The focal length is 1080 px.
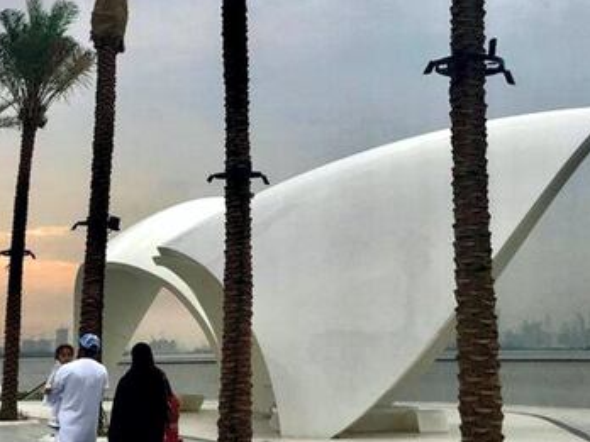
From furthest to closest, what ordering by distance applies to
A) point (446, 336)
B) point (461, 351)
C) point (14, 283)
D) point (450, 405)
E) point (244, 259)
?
point (450, 405) → point (14, 283) → point (446, 336) → point (244, 259) → point (461, 351)

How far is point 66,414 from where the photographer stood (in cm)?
1001

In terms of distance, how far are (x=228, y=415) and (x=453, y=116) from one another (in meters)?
6.05

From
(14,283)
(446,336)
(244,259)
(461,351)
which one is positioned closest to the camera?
(461,351)

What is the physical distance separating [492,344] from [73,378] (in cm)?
376

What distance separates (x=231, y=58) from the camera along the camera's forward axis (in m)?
14.7

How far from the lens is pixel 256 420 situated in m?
22.9

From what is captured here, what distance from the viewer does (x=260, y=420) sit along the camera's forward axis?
75.0 ft

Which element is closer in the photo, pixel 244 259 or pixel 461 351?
pixel 461 351

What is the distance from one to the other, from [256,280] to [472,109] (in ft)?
39.5

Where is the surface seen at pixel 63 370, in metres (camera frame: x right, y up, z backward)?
(-2.09, -1.34, -10.06)

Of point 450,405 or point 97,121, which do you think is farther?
point 450,405

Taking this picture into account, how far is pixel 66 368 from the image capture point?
32.9ft

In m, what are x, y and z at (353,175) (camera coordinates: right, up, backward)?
(1.18, 0.92, -21.69)

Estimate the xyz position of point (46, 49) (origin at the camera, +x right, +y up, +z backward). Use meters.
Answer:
(-5.77, 3.99, -25.20)

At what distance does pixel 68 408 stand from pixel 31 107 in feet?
54.6

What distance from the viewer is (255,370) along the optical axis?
22.0m

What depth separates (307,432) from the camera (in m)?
19.2

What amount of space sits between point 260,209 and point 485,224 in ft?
44.9

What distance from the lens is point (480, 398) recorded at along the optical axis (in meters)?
8.94

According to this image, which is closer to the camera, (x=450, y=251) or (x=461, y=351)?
(x=461, y=351)

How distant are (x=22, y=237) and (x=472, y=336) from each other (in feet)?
56.4

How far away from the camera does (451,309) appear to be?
19041mm
